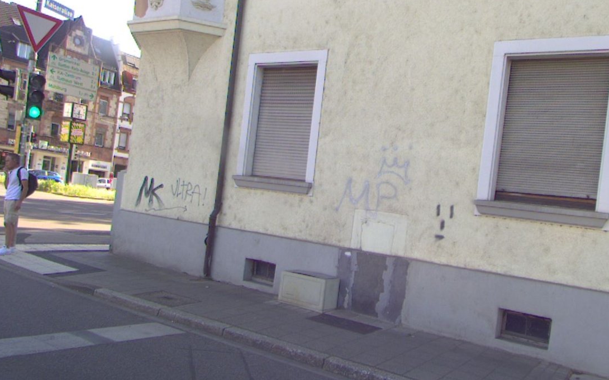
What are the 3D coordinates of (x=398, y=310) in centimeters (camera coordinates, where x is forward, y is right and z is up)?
(711, 124, -153)

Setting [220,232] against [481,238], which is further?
[220,232]

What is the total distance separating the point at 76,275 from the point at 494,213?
6.18 meters

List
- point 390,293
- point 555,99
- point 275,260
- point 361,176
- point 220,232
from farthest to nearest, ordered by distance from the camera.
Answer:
point 220,232, point 275,260, point 361,176, point 390,293, point 555,99

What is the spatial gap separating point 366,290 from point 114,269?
4442 mm

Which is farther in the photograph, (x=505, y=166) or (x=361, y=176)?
(x=361, y=176)

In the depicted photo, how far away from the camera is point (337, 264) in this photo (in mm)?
7739

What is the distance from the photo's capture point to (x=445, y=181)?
698 centimetres

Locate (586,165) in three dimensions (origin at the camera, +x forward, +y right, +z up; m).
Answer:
(6.15, 3.26, 0.27)

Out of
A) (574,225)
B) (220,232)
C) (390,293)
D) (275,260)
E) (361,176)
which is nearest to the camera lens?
(574,225)

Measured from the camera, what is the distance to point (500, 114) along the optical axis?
6.65 metres

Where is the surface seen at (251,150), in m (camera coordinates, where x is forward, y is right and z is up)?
(9.05, -0.84, 0.60)

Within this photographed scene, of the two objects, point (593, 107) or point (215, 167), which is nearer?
point (593, 107)

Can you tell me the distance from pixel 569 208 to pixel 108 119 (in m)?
67.1

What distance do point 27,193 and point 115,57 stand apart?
215ft

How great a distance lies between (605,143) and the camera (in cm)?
595

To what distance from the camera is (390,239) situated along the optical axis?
24.1ft

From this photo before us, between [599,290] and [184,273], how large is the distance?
21.0 ft

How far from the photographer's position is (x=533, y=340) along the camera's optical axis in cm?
861

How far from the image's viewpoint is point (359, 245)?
25.0 feet

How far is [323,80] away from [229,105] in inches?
68.8

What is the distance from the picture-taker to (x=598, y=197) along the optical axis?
5978 mm

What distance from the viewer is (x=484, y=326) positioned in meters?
6.42
